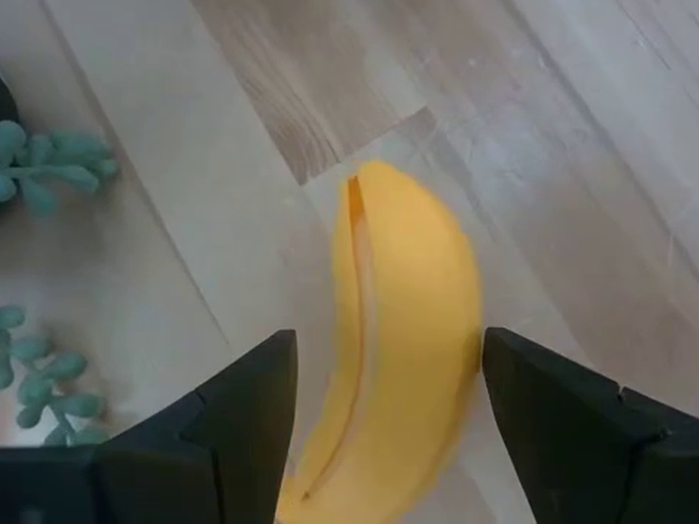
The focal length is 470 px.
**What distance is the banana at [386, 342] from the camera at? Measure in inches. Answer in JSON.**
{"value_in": 4.3}

